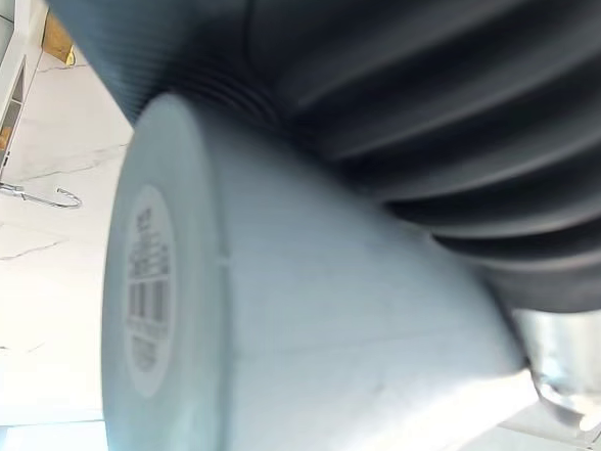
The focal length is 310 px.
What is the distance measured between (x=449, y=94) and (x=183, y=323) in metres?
0.063

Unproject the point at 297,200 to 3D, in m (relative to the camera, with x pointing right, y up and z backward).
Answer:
(-0.001, 0.005, -0.062)

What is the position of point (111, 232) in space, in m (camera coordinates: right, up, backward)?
(-0.058, -0.002, -0.096)

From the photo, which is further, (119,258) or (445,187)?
(119,258)

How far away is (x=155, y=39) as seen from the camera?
0.063 m

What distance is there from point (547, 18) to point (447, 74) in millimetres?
15

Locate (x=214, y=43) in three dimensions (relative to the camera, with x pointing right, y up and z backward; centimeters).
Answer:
(-1.7, 3.5, -6.2)

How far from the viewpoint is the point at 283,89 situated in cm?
6.5

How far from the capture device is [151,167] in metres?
0.073

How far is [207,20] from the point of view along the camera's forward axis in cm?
5.8

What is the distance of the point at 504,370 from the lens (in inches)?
2.92

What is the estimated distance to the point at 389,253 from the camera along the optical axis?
0.217ft

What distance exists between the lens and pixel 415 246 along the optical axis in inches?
2.69

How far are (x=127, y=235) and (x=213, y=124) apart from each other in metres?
0.042

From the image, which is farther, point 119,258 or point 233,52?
point 119,258

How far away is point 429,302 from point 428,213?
0.063 feet

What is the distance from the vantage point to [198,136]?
0.059 meters

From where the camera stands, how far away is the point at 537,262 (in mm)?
62

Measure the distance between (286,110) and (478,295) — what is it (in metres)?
0.060

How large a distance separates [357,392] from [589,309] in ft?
0.174
